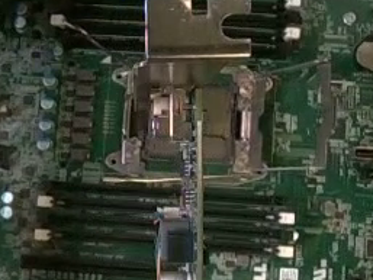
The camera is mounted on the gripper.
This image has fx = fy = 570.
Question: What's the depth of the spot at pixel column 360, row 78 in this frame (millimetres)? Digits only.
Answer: 382

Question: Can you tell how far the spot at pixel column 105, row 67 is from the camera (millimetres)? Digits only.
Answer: 373

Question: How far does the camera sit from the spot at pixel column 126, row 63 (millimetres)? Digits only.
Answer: 374

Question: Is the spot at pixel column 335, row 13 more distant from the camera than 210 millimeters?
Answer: Yes.

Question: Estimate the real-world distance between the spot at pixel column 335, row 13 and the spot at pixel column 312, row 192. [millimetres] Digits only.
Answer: 118

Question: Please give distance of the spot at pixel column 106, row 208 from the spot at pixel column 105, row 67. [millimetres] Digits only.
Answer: 92

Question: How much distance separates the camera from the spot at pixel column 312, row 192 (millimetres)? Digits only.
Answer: 370

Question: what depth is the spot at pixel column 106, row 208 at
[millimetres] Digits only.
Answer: 359

